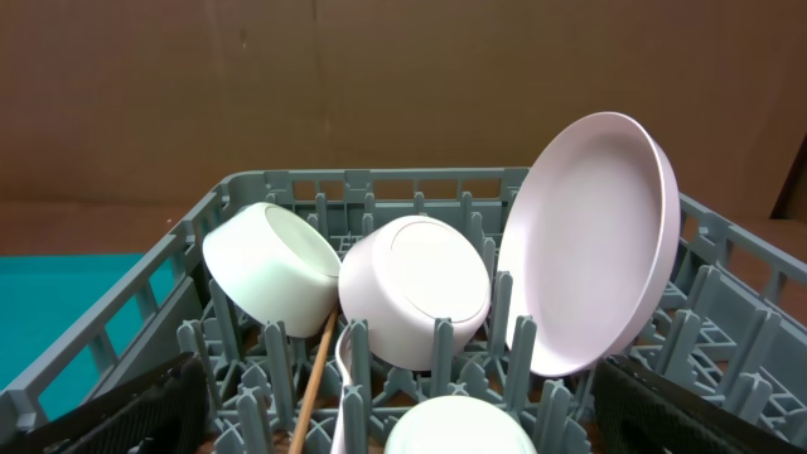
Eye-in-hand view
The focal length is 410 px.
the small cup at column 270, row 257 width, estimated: 10 cm
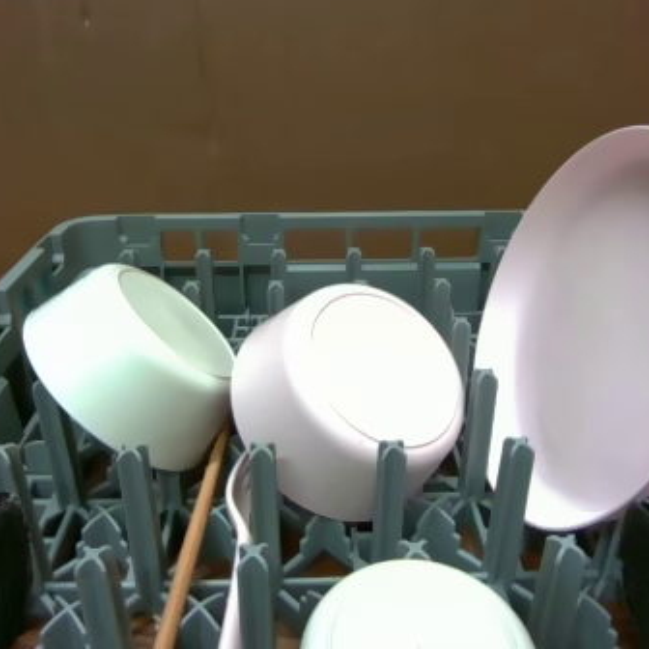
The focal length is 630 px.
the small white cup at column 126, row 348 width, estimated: 10 cm
